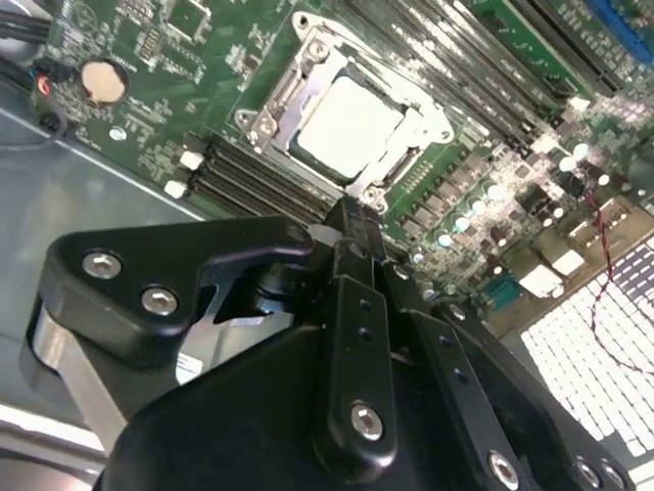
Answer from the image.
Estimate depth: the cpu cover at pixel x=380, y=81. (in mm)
about 203 millimetres
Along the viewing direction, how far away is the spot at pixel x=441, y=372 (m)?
about 0.081 metres
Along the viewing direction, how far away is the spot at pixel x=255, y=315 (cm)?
about 10.6 centimetres
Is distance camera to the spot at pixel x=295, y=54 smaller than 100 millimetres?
no
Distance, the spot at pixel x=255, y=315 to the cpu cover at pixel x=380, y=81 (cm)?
about 14.7 centimetres
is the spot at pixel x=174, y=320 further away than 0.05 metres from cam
yes
